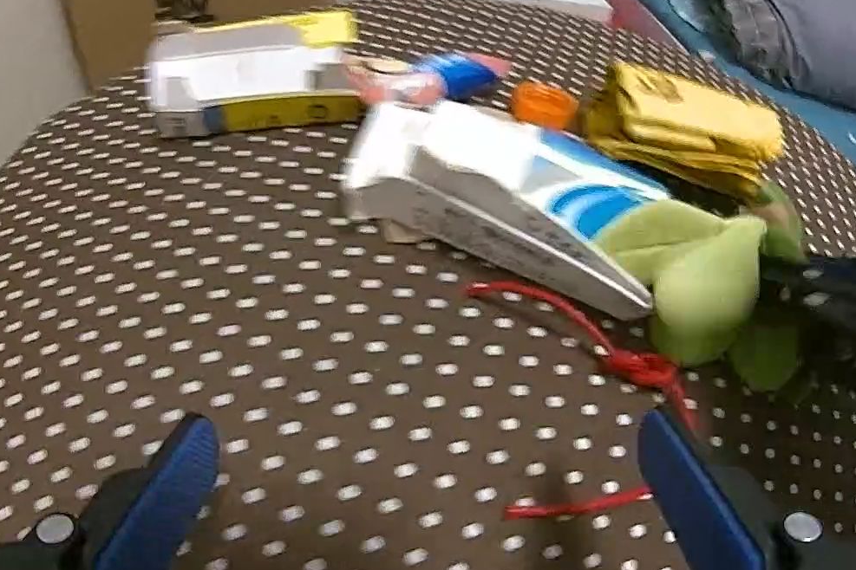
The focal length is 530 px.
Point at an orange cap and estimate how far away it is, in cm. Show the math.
Pixel: (543, 102)
Edges: (511, 96), (576, 114)
Apparent size = sqrt((576 - 511)^2 + (114 - 96)^2) = 67 px
True size ≈ 3.3 cm
Distance = focal length * true size / apparent size = 530 * 3.3 / 67 = 26.1 cm
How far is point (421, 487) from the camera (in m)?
0.140
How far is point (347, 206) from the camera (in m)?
0.194
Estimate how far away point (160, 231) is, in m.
0.190
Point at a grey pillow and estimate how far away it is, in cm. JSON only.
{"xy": [820, 27], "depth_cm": 82.5}
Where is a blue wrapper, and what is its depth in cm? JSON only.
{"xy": [447, 76], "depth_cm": 24.3}
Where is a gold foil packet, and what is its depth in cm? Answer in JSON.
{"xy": [691, 126], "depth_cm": 20.0}
